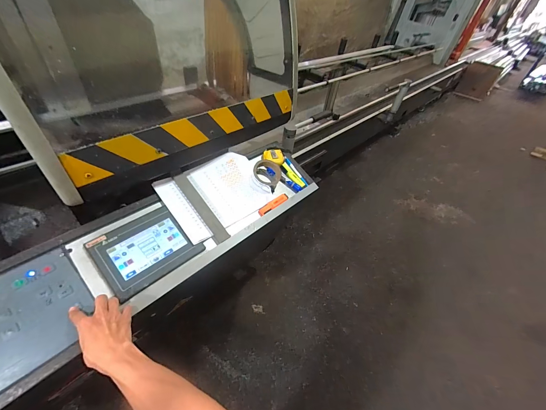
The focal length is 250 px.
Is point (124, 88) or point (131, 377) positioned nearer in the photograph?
point (131, 377)

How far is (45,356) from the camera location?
0.450 m

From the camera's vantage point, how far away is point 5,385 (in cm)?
41.7

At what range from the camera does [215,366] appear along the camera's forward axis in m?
1.257

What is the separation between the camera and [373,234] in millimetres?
2016

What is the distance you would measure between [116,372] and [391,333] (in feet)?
4.964

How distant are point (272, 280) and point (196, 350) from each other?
0.595 meters

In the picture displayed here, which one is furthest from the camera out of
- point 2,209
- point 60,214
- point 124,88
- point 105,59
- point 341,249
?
point 341,249

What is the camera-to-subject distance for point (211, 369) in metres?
1.245

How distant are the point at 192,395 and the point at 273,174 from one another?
2.073 ft

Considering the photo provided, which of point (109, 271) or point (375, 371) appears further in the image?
point (375, 371)

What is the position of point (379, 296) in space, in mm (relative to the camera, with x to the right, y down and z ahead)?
(704, 600, 1622)

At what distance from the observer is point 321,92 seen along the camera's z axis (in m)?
2.484

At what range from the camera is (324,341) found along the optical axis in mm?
1392

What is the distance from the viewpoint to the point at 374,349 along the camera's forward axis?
1.369m

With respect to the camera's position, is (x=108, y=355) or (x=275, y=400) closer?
(x=108, y=355)

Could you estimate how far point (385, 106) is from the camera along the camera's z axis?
7.657ft

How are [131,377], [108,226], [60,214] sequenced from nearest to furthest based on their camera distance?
1. [131,377]
2. [108,226]
3. [60,214]

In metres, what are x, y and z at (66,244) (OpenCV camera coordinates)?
(-0.452, 0.087, 0.540)

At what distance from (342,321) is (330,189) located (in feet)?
4.239

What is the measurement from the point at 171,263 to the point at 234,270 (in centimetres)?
107.5

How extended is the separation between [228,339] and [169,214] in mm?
1005

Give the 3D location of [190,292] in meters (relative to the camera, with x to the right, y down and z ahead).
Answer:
(-0.477, 0.502, 1.414)
